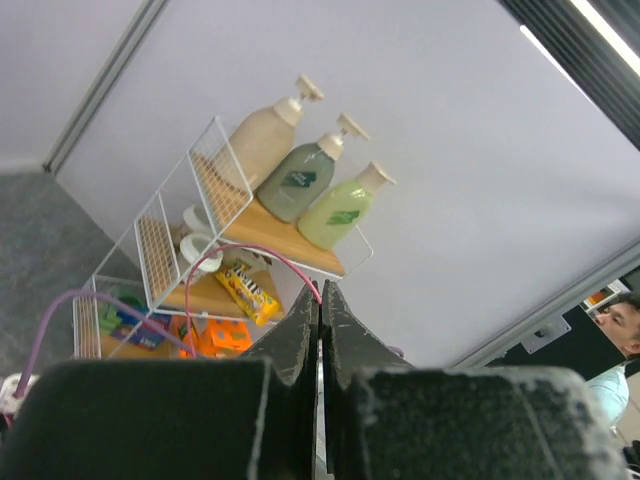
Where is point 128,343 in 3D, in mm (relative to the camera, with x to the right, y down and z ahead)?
(-393, 204, 774)

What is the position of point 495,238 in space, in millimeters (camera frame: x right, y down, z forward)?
(334, -5, 771)

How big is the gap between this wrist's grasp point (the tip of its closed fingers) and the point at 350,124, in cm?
51.8

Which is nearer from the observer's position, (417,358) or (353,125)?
(353,125)

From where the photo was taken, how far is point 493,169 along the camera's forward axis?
0.742 metres

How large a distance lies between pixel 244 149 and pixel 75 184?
0.616 meters

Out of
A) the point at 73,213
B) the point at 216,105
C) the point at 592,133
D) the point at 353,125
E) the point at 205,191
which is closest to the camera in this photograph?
the point at 205,191

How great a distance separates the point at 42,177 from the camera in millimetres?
921

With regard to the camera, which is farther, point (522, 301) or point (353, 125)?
point (522, 301)

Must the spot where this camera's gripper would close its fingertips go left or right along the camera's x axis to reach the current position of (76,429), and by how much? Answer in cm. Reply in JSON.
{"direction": "left", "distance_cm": 1.8}

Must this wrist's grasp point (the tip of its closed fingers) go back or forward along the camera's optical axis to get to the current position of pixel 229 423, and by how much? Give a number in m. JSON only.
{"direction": "back", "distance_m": 0.117}

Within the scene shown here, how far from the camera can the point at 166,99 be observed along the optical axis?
2.877 feet

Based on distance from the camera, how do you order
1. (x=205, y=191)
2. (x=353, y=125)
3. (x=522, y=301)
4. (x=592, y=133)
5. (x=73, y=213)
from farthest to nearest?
1. (x=73, y=213)
2. (x=522, y=301)
3. (x=592, y=133)
4. (x=353, y=125)
5. (x=205, y=191)

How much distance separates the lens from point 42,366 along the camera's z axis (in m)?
0.647

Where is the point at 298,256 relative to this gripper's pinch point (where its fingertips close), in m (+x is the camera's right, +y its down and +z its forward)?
(-0.043, 0.006, 0.499)

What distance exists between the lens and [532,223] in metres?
0.748

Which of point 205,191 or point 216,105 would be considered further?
point 216,105

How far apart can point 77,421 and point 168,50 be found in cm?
97.9

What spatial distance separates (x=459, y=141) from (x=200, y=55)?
1.874 feet

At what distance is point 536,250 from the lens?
0.759 meters

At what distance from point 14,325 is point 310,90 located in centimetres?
63.0

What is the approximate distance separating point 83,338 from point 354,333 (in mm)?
789

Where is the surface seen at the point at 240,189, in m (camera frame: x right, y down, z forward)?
(-0.141, -0.084, 0.644)

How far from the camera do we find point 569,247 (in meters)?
0.742

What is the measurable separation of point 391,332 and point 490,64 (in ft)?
1.864

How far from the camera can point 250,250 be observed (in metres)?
0.782

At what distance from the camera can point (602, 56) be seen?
220.6 cm
